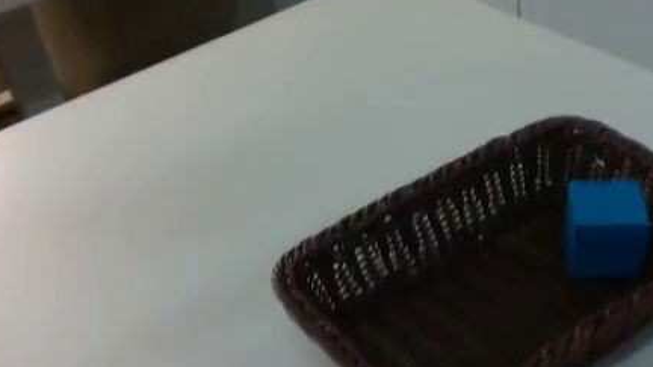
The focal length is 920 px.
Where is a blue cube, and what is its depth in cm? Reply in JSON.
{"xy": [608, 221], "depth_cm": 62.2}
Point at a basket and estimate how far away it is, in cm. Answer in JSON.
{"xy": [437, 293], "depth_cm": 66.4}
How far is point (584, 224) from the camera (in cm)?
62.2
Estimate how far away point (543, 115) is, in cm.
85.0
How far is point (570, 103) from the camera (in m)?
0.86
